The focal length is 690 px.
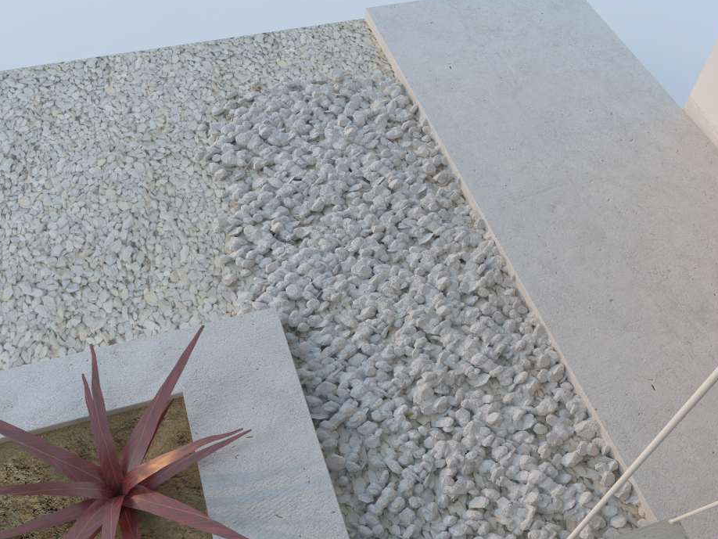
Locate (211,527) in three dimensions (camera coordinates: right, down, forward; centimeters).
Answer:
(-35, 61, 161)

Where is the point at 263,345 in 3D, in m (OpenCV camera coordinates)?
(-0.29, 0.23, 2.09)

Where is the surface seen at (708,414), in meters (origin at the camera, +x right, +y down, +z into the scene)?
(1.07, 0.44, 2.05)

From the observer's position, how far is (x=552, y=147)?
280 cm

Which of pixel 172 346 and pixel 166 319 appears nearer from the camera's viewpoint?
pixel 172 346

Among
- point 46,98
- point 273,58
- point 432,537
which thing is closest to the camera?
point 432,537

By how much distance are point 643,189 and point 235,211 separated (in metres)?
1.55

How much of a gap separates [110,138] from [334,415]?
1.54 m

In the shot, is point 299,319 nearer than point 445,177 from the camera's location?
Yes

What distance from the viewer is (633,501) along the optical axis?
6.24 feet

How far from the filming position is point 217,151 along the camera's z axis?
276cm

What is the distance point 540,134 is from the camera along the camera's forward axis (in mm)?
2854

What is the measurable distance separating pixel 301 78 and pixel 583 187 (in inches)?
50.9

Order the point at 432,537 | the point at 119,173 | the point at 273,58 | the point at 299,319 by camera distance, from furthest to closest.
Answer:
the point at 273,58
the point at 119,173
the point at 299,319
the point at 432,537

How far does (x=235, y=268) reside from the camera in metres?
2.42

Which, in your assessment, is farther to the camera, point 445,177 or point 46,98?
point 46,98

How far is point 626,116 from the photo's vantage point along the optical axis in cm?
294

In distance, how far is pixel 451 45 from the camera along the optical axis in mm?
3219

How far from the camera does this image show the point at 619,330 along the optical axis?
7.35ft

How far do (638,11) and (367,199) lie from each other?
3186 millimetres

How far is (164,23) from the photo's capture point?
14.7ft

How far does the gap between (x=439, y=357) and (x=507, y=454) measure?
372 millimetres

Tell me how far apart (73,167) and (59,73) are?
0.61m
